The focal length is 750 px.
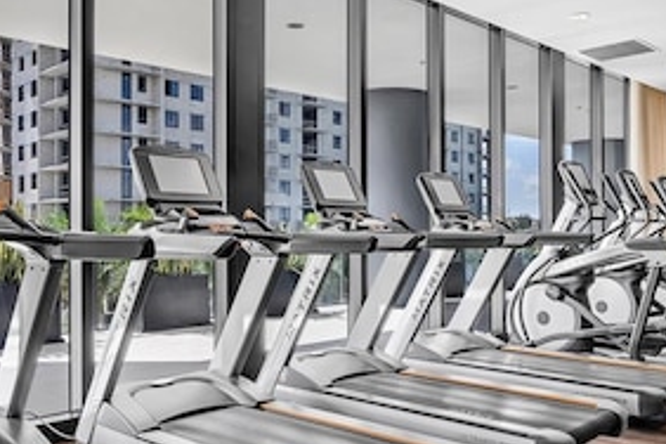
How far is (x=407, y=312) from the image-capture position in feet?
15.7

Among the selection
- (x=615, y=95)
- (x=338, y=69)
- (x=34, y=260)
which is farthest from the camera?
(x=615, y=95)

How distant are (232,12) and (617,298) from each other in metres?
3.84

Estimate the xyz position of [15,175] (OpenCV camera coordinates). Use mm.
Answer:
(-1764, -254, 4152)

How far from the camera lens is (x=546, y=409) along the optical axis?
3662mm

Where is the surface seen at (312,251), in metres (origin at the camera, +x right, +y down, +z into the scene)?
(-0.09, 0.14, 3.45)

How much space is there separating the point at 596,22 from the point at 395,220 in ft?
12.1

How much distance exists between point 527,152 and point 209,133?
4.18 m

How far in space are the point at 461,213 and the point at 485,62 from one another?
3330 millimetres

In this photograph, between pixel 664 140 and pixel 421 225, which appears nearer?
pixel 421 225

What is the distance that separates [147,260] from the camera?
9.95 ft

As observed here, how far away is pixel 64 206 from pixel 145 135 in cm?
83

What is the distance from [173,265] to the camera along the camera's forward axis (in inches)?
215

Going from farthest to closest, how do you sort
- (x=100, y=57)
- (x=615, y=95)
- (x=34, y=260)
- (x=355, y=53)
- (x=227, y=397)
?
(x=615, y=95) → (x=355, y=53) → (x=100, y=57) → (x=227, y=397) → (x=34, y=260)

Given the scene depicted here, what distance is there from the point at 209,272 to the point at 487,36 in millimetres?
3879

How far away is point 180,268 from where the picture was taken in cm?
557

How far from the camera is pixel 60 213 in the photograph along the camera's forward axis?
4.04 metres

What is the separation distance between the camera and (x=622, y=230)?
6.28 metres

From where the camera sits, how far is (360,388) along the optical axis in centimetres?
414

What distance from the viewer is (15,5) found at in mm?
5109

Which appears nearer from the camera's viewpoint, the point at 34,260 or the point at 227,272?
the point at 34,260

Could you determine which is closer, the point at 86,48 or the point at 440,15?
the point at 86,48

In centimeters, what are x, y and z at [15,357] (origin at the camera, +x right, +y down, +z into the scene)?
(-131, 56, 308)
